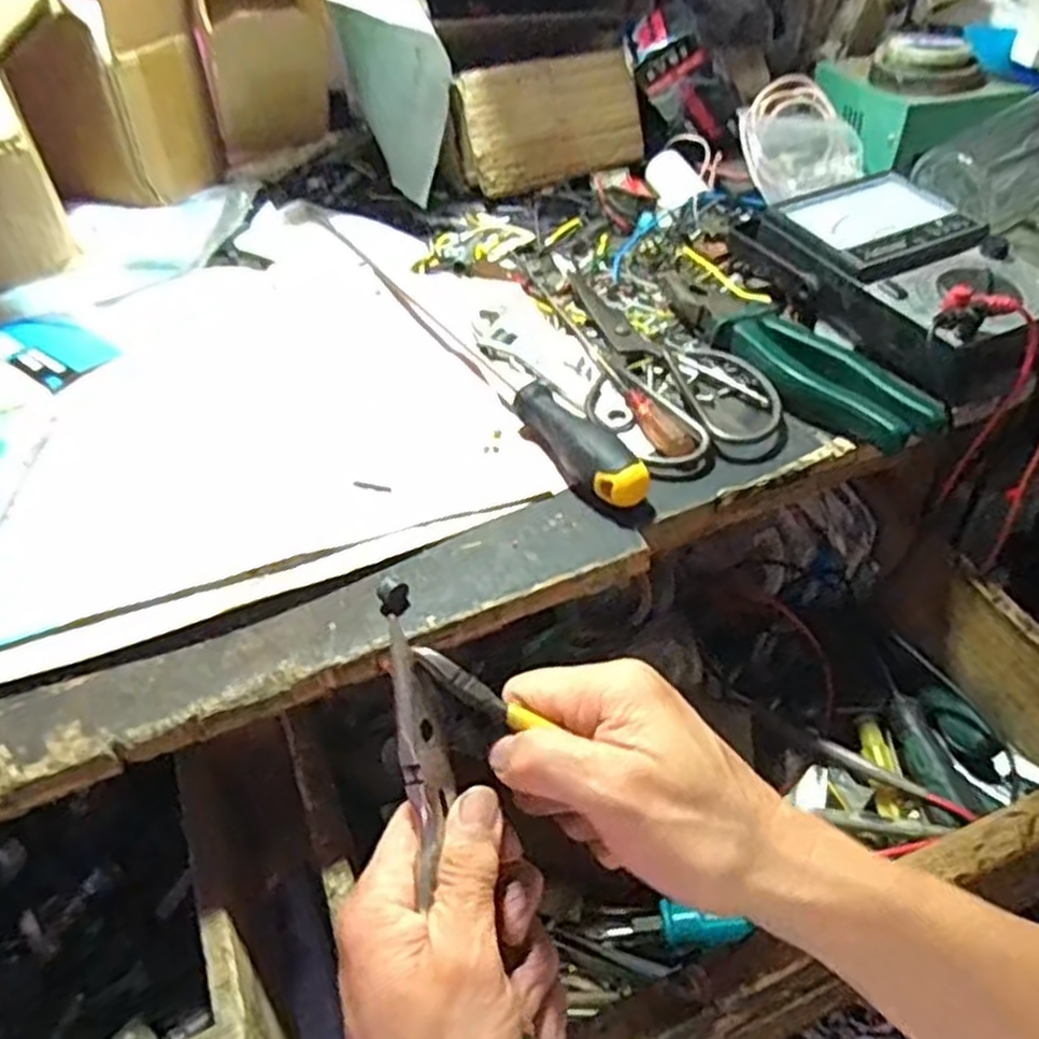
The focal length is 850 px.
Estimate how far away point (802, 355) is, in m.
0.50
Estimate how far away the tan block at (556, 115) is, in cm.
65.2
